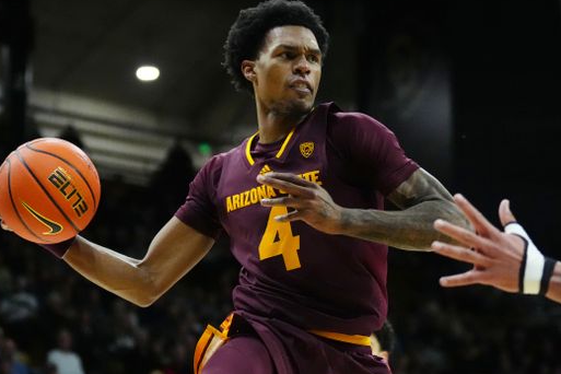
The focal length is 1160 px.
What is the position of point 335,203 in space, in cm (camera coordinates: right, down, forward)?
(19, 6, 410)

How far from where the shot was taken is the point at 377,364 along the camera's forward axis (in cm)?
452

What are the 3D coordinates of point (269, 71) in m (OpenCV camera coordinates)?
(-0.05, -0.48, 4.86)

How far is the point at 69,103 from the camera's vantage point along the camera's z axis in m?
24.5

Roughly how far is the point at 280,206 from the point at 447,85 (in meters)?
18.4

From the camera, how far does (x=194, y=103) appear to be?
85.8 ft

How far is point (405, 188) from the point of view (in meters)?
4.43

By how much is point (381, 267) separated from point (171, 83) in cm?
2122

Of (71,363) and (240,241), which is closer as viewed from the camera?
(240,241)

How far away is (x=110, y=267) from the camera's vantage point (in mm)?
4997

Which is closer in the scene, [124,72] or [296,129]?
[296,129]

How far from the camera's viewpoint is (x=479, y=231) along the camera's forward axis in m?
3.20

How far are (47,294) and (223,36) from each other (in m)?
10.7

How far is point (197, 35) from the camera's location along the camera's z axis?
24.9 m

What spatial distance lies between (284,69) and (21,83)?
657 inches

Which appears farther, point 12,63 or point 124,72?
point 124,72

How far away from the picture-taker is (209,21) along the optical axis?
980 inches

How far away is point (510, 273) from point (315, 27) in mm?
2176

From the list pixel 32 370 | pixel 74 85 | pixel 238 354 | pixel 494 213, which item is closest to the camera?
pixel 238 354

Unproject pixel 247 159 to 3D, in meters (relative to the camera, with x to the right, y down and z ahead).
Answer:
(-0.14, -0.12, 4.83)

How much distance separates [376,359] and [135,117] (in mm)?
21380

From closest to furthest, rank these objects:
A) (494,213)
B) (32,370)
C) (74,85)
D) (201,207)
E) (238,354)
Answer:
(238,354) < (201,207) < (32,370) < (494,213) < (74,85)

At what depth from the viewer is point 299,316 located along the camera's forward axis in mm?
4420
